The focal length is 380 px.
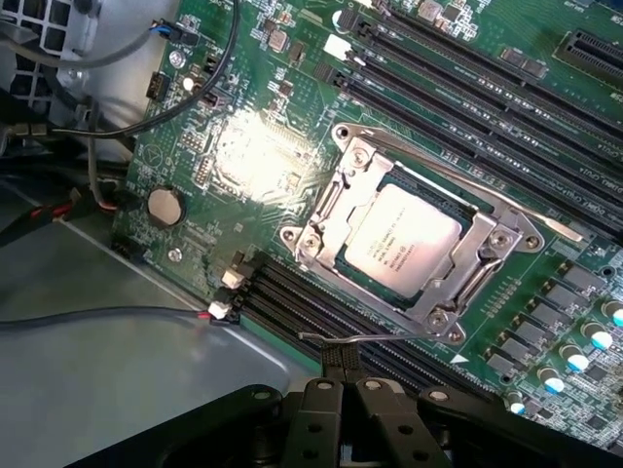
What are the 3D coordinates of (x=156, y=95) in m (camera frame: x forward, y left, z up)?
(0.184, 0.075, 0.069)

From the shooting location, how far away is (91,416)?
138 mm

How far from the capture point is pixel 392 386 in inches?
4.45

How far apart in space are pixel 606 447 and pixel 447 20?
0.667 ft

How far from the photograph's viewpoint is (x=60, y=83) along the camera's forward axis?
0.214m

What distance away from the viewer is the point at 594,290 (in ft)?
0.521

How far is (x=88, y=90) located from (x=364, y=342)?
0.206 metres

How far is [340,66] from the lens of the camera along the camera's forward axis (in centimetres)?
16.1

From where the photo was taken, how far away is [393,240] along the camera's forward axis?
6.66 inches

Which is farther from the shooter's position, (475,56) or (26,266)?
(26,266)

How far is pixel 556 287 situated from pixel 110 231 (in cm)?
22.9

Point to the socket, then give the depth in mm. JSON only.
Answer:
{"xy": [413, 244], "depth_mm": 167}

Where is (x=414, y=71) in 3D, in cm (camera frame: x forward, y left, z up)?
(15.3, -4.1, 6.7)

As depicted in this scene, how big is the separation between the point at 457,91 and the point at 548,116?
0.036 meters

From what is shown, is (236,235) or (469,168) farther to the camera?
(236,235)

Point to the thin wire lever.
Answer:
[375, 338]

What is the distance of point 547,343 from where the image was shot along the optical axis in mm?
171

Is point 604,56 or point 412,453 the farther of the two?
point 604,56

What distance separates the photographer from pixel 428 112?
0.157m
